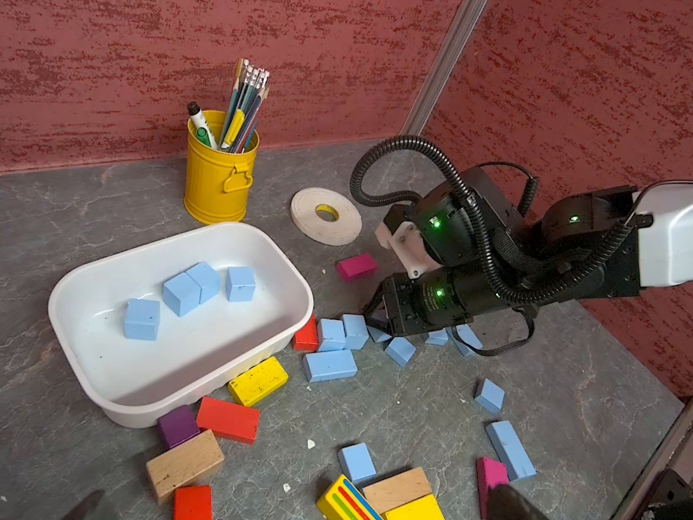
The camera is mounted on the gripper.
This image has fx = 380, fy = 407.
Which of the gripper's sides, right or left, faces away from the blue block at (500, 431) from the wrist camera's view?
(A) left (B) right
A
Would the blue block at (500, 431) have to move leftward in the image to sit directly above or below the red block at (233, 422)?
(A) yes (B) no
A
